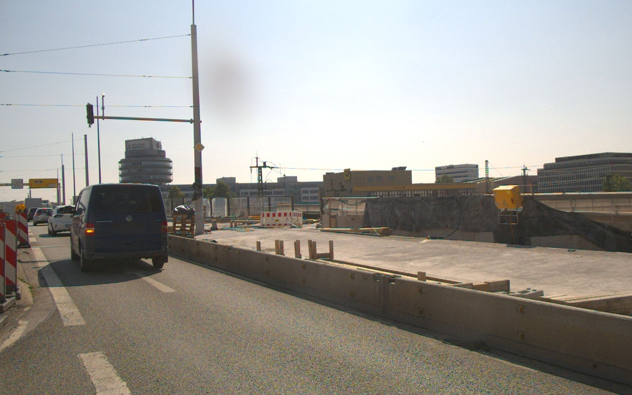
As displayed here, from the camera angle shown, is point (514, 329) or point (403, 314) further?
point (403, 314)

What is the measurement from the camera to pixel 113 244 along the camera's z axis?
1176cm

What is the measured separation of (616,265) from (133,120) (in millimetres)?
21498

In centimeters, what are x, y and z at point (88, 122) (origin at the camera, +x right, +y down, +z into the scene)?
(-1020, -321, 2494)

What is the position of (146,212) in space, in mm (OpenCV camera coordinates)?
(-3681, 321, 12031)

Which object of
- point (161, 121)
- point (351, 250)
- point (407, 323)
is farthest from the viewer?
point (161, 121)

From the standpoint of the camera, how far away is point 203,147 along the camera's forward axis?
1090 inches

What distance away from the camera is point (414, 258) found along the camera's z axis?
46.7 feet

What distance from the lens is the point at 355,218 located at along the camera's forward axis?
991 inches

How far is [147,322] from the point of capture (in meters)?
7.41

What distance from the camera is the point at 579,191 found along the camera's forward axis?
15.4 metres

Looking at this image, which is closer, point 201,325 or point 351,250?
point 201,325

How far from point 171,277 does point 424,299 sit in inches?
260

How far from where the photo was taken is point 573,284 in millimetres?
9863

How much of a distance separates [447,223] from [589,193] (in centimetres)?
555

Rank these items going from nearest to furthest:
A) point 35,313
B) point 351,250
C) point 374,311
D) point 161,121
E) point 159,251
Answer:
1. point 374,311
2. point 35,313
3. point 159,251
4. point 351,250
5. point 161,121

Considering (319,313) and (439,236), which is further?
(439,236)

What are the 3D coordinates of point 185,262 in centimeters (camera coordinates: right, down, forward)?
(-345, 163, 1471)

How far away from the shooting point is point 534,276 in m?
10.9

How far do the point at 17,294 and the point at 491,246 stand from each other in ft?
39.0

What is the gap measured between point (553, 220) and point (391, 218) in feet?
25.4

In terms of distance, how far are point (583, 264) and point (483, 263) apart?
214cm

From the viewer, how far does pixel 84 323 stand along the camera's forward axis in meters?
7.31
